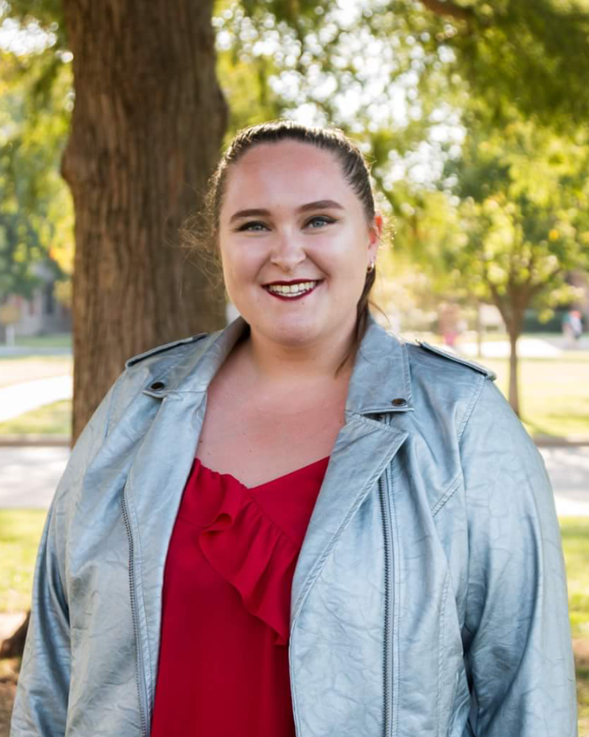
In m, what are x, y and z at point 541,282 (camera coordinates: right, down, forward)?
(4.83, -1.68, 19.45)

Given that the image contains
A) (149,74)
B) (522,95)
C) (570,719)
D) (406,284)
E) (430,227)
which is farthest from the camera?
(406,284)

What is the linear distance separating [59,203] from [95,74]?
5338 millimetres

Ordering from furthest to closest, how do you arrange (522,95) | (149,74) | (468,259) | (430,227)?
(468,259)
(430,227)
(522,95)
(149,74)

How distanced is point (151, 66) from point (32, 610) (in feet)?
9.55

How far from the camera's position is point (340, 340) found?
91.7 inches

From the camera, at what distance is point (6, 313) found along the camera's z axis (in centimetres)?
5109

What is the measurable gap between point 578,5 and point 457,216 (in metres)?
11.6

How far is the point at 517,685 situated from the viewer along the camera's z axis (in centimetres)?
194

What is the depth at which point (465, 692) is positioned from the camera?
2.02 meters

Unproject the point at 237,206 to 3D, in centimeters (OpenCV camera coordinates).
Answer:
(-13, -37, 226)

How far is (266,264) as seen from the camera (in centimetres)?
221

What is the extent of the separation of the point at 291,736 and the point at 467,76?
6.19 m

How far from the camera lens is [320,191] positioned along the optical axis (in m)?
2.23

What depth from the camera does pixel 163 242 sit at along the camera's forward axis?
177 inches

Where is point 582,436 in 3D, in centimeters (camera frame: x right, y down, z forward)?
(497, 116, 1714)

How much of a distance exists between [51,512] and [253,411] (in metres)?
0.54

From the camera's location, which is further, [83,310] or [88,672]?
[83,310]

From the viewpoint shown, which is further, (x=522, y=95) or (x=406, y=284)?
(x=406, y=284)

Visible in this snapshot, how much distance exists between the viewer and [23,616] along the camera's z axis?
6027 millimetres

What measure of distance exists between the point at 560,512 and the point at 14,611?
616 centimetres

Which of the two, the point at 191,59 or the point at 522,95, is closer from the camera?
the point at 191,59

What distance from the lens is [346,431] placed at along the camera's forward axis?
209 cm
